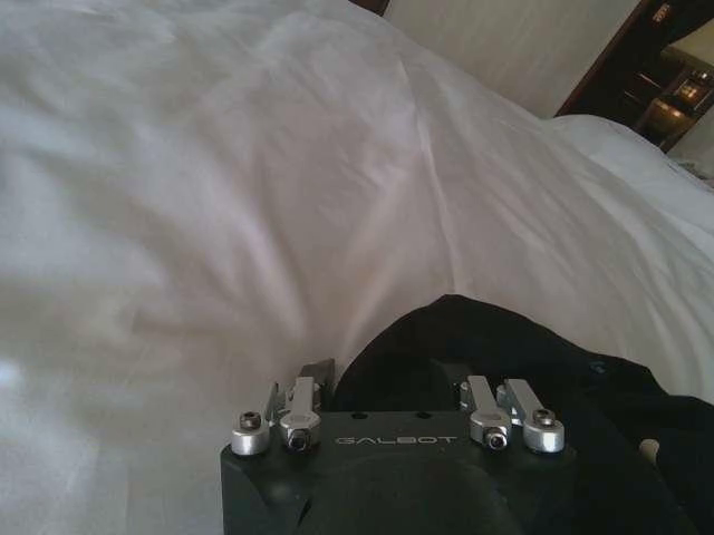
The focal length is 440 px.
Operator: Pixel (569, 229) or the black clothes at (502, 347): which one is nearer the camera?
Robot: the black clothes at (502, 347)
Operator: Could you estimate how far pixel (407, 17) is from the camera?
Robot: 2864 mm
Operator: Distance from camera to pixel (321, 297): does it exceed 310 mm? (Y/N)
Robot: N
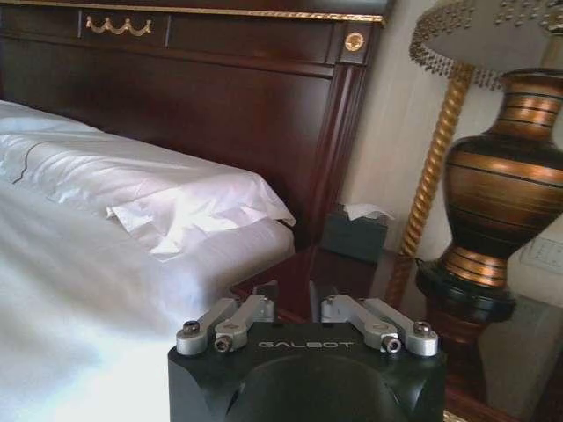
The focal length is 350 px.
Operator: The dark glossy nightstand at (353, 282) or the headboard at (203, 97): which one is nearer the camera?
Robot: the dark glossy nightstand
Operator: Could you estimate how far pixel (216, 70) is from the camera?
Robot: 1060 mm
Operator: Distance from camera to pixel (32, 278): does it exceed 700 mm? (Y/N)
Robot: N
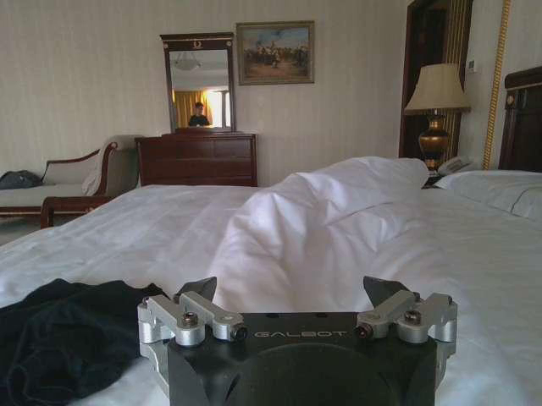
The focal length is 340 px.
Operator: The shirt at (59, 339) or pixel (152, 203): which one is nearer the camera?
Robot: the shirt at (59, 339)
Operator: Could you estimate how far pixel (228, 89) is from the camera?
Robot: 3458 mm
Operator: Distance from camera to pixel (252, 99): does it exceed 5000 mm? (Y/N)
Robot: N
